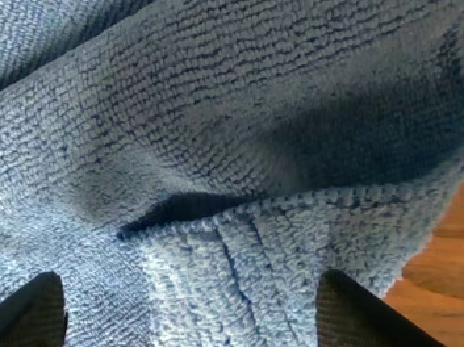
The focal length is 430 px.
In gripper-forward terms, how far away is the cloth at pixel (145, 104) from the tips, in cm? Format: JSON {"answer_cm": 3.3}
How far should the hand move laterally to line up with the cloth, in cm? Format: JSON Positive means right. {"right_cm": -1.0}
